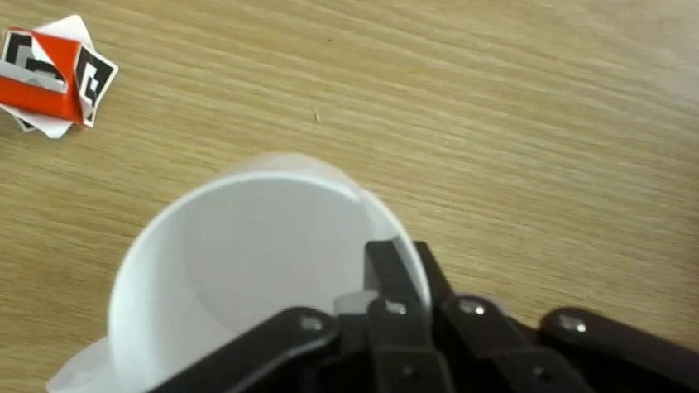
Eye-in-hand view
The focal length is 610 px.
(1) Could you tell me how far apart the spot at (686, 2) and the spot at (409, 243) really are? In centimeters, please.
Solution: 20.4 cm.
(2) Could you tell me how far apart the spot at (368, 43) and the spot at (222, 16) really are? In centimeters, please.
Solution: 6.3 cm.
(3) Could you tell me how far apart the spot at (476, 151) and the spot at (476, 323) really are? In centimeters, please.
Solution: 15.0 cm.
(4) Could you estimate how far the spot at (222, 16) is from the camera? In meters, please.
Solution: 0.256 m.
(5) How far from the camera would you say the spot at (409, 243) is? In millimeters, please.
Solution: 164 mm.
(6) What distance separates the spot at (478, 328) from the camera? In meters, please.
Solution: 0.123 m.
